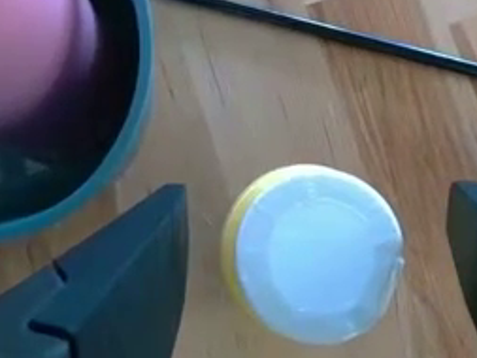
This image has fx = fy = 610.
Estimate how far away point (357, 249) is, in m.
0.09
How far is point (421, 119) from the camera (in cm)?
20.1
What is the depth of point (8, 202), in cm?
18.9
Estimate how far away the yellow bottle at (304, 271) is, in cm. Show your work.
Real span ≈ 2.6 cm
Opposite edges: (283, 335), (338, 171)
Span in pixels = √((338 - 283)² + (335 - 171)²) = 173 px
Depth = focal length · real span / span in pixels = 610 · 2.6 / 173 = 9.2 cm
